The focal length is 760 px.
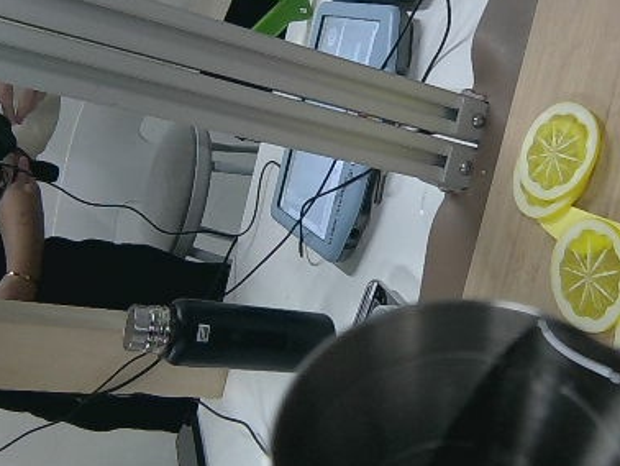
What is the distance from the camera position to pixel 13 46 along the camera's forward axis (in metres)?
0.396

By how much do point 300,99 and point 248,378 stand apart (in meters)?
0.710

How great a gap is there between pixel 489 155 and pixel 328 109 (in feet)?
0.379

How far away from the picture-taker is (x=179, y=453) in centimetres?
128.5

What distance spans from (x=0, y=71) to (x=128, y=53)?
6.4cm

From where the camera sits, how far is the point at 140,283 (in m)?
1.478

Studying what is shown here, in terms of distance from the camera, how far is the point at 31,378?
3.544 ft

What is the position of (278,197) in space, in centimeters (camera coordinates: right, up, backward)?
(-4.2, 4.8, -103.1)

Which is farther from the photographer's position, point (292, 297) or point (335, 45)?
point (292, 297)

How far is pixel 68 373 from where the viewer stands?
109.3 cm

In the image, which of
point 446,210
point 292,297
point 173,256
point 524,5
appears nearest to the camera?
point 524,5

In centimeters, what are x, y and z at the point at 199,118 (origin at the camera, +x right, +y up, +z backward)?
(-6.3, 6.5, -44.1)

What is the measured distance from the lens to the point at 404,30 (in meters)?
0.813

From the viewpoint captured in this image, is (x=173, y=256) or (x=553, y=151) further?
(x=173, y=256)

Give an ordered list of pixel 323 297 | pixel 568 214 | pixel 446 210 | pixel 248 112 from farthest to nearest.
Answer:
pixel 323 297 > pixel 446 210 > pixel 248 112 > pixel 568 214

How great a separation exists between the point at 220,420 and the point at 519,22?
0.852 meters

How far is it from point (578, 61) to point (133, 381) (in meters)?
0.867

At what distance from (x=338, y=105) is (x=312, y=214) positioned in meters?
0.462

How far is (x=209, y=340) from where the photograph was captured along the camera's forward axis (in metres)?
0.825

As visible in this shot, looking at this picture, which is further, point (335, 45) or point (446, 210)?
point (335, 45)

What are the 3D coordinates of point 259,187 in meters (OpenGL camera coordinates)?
(-0.076, 0.070, -1.189)

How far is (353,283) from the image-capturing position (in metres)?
0.875

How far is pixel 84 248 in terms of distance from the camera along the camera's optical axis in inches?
58.02
